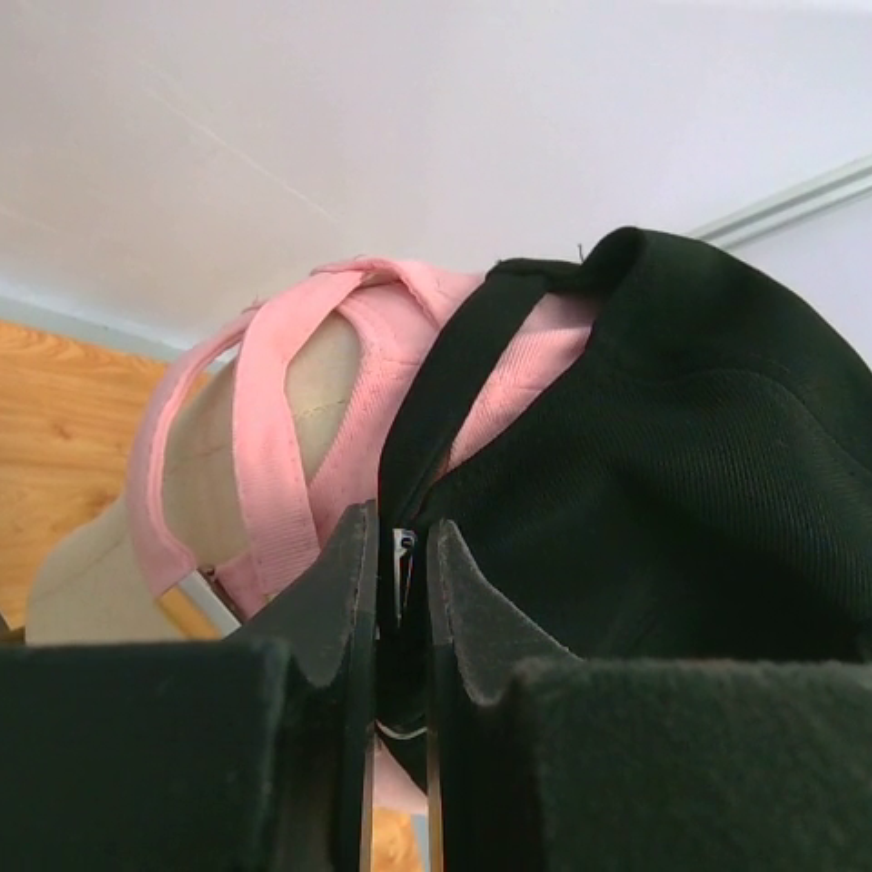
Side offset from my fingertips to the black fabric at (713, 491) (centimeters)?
6.9 cm to the right.

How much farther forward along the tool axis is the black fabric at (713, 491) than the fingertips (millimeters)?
13 mm.

